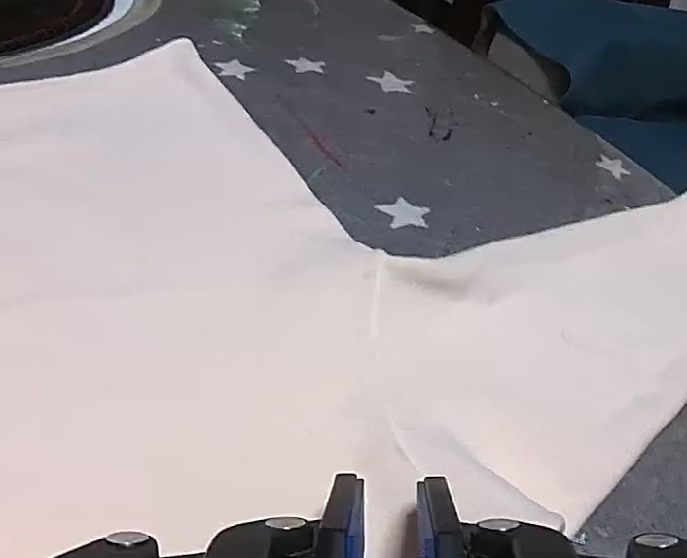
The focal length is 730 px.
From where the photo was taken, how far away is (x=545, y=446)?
0.667ft

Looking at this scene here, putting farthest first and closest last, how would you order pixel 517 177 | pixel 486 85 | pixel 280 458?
pixel 486 85 > pixel 517 177 > pixel 280 458

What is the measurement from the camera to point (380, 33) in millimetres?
488

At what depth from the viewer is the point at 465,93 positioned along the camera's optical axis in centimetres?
42.4

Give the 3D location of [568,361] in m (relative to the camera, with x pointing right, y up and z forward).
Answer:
(0.076, -0.028, 0.234)

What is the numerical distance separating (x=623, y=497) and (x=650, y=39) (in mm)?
1265

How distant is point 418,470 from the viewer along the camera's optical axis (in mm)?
186

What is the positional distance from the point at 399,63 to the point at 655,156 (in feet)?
3.073

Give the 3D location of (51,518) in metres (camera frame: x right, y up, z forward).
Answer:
(-0.071, -0.056, 0.157)

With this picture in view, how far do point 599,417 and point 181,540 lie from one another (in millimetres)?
135

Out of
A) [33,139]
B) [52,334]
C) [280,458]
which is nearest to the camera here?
[280,458]

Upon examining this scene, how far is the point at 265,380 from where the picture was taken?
0.203 m

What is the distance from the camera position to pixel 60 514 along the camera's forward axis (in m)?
0.158

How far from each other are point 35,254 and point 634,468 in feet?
0.684

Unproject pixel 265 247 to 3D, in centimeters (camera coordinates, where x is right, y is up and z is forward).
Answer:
(-2.7, 1.1, 25.2)

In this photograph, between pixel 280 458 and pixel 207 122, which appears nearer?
pixel 280 458

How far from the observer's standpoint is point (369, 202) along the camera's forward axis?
0.993 ft

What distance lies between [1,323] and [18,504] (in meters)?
0.065

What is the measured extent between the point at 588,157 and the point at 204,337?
26.4 cm

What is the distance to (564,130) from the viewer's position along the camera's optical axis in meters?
0.415

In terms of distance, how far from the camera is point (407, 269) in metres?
0.249

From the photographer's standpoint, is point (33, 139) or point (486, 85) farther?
point (486, 85)

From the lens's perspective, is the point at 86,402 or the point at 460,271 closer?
the point at 86,402
